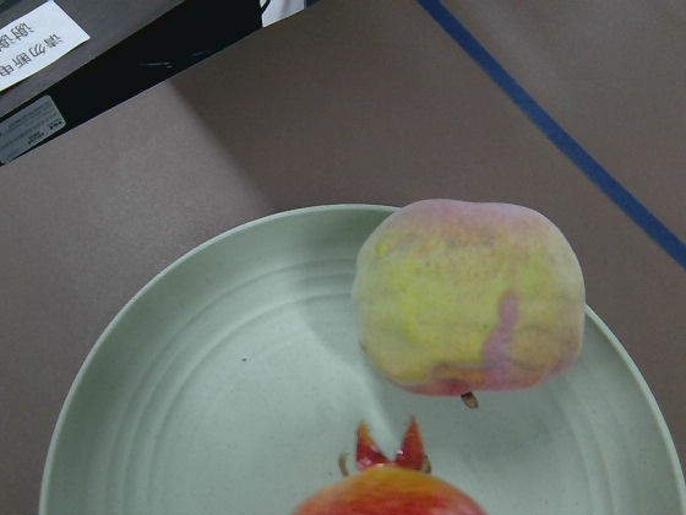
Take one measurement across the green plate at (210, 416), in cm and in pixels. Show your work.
Real size ≈ 22.3 cm
Edges: (66, 396), (652, 396)
Apparent size = 652 − 66 = 586 px
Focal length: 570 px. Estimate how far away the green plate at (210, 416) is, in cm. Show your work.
Distance from the camera = focal length × real size / apparent size = 570 × 22.3 / 586 = 21.7 cm
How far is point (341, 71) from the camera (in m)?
0.31
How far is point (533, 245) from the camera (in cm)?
18.0
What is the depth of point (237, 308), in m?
0.25
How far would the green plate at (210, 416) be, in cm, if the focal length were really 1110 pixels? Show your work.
Distance from the camera = focal length × real size / apparent size = 1110 × 22.3 / 586 = 42.2 cm
